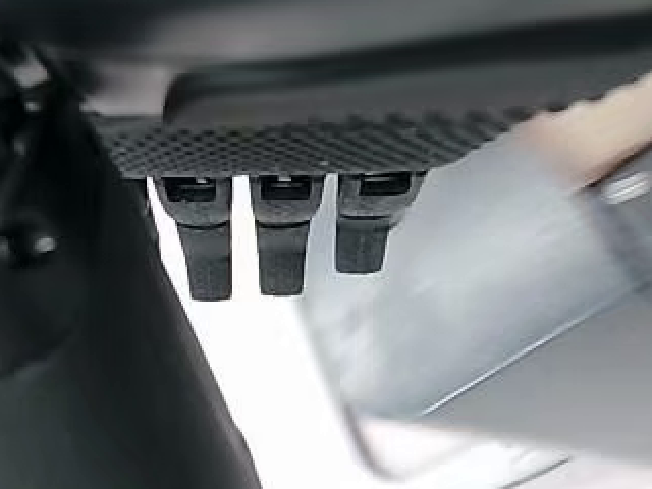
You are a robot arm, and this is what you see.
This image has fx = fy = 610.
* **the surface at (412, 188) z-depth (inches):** 4.6
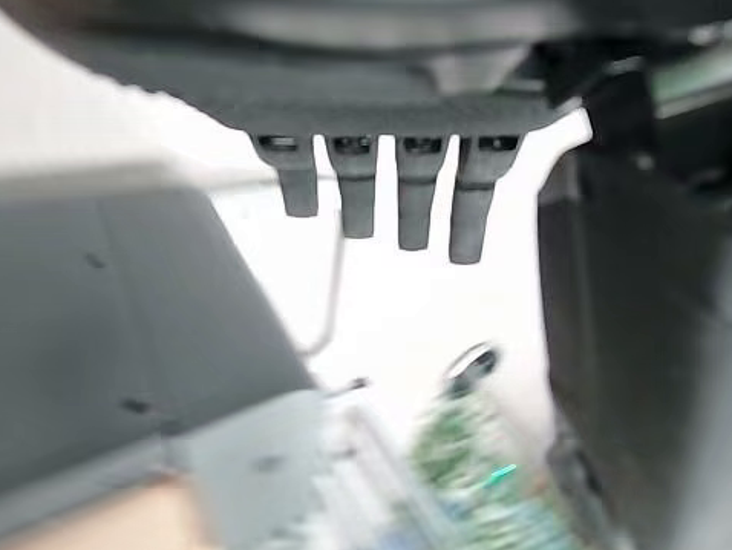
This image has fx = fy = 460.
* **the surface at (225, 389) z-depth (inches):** 15.4
